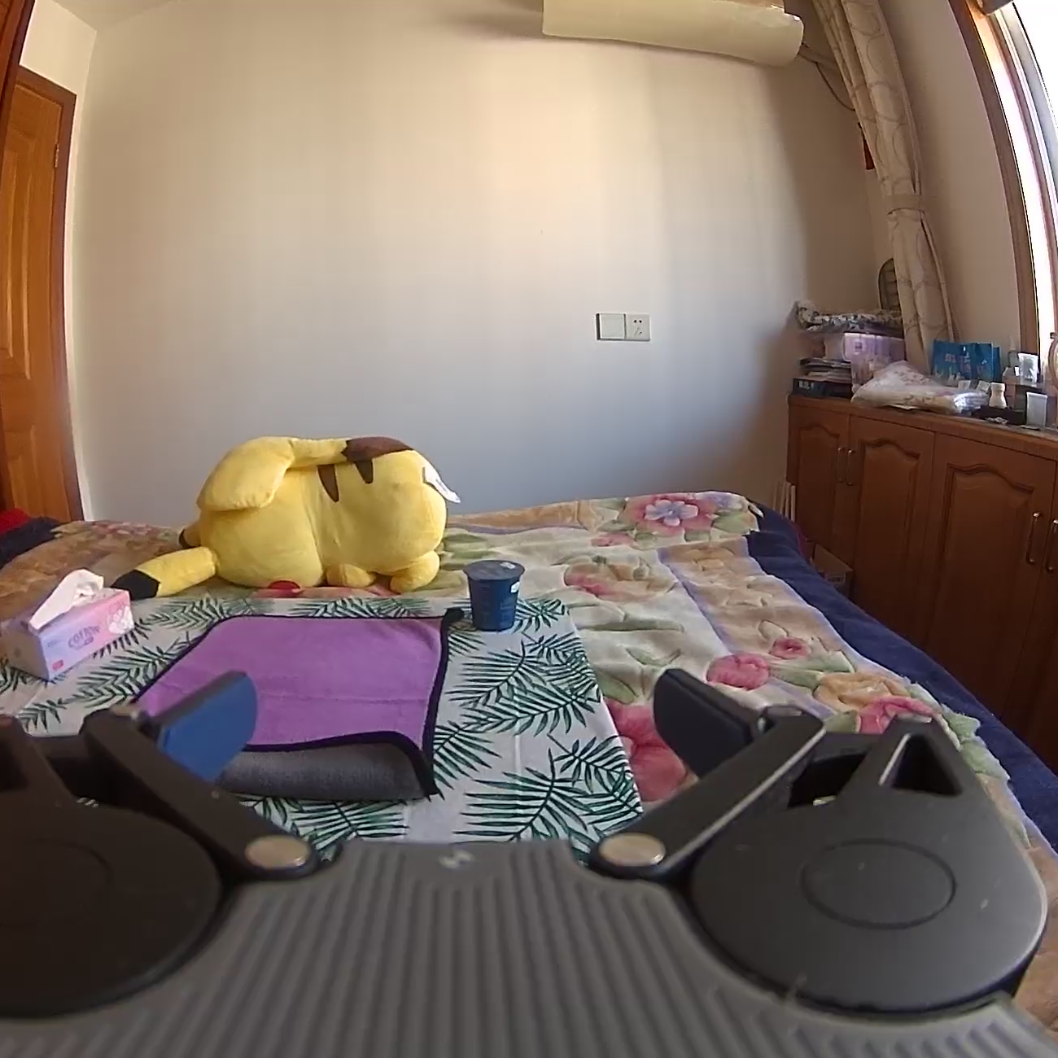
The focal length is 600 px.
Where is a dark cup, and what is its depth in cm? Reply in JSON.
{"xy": [493, 578], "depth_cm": 64.6}
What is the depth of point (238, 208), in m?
1.649
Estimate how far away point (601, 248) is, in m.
1.650
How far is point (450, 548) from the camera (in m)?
1.005
